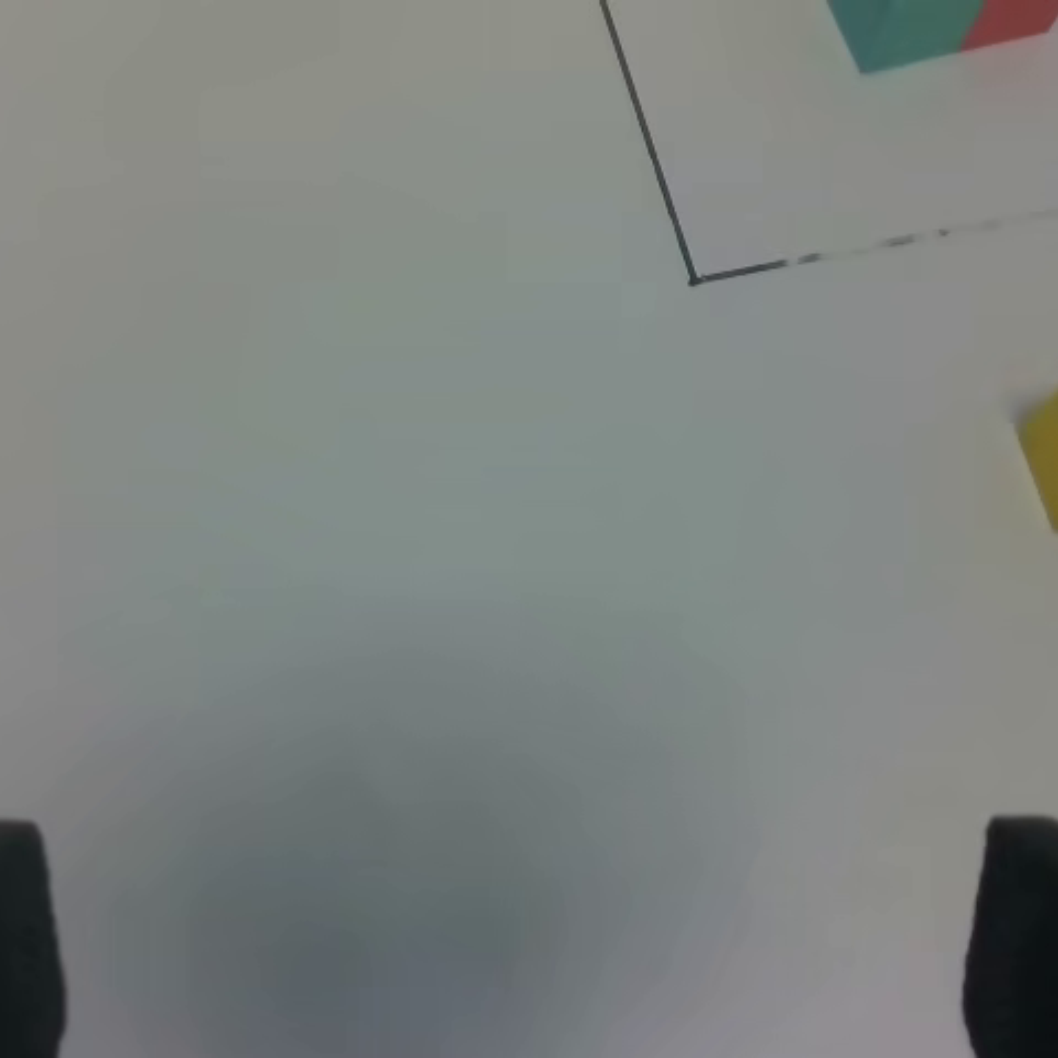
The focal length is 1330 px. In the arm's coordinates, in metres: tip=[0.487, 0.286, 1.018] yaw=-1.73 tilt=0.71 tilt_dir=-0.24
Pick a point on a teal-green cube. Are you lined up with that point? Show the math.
Teal-green cube: at (900, 38)
Spot straight below the gripper: (434, 925)
Error right in the image ≈ 0.167 m
Error up in the image ≈ 0.308 m
Image right, in the arm's axes = (cos(yaw), sin(yaw)) = (cos(-1.73), sin(-1.73)) = (-0.159, -0.987)
Image up, in the arm's axes = (-sin(yaw), cos(yaw)) = (0.987, -0.159)
Move = error right × image right + error up × image up = 0.167 × (-0.159, -0.987) + 0.308 × (0.987, -0.159) = (0.277, -0.214) m
Target = tip + move = (0.487, 0.286) + (0.277, -0.214) = (0.764, 0.072) m
Length of the move = √(0.277² + (-0.214)²) = 0.350 m
Lined up (within 0.02 m)? 0.350 ≥ 0.02, so no
